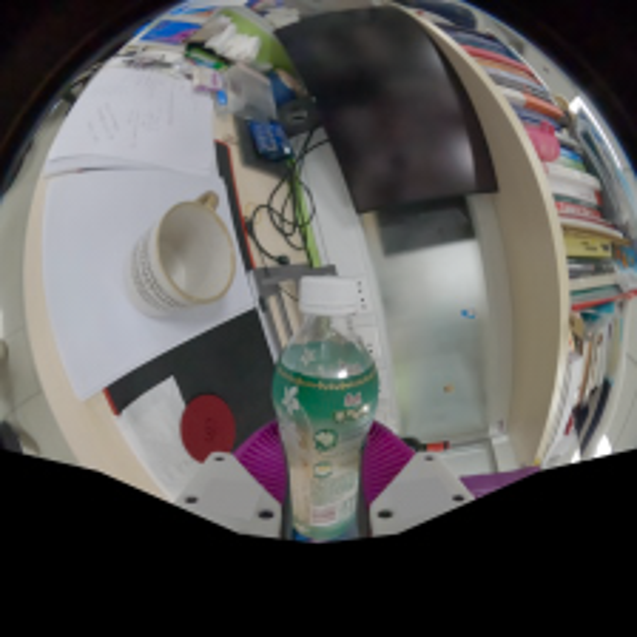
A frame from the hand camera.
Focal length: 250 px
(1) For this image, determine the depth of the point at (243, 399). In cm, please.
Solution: I'd estimate 31 cm.
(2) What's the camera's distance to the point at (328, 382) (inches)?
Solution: Roughly 4 in from the viewpoint.
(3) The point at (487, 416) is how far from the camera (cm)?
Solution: Around 52 cm.
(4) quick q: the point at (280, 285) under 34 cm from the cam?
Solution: No
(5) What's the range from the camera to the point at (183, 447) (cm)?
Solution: Somewhere near 21 cm.
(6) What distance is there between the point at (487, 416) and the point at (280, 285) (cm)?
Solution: I'd say 63 cm.
